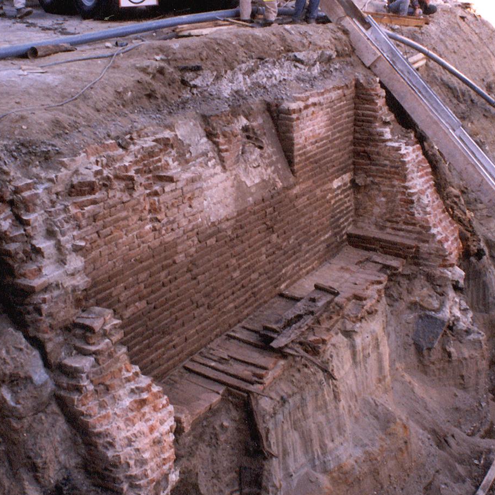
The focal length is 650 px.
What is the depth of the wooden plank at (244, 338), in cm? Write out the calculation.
Opposite edges: (226, 332), (265, 347)
Actual size ≈ 35.9 cm
Apparent size = √((265 − 226)² + (347 − 332)²) = 42 px
Distance = focal length × actual size ÷ apparent size = 650 × 35.9 ÷ 42 = 555.6 cm
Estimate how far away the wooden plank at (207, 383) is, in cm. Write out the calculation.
Opposite edges: (185, 375), (224, 391)
Actual size ≈ 32.7 cm
Apparent size = √((224 − 185)² + (391 − 375)²) = 42 px
Distance = focal length × actual size ÷ apparent size = 650 × 32.7 ÷ 42 = 506.1 cm
